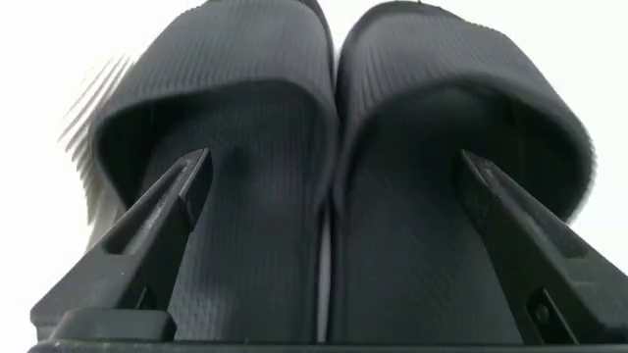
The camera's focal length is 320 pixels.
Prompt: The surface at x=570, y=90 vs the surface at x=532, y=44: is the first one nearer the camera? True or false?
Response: false

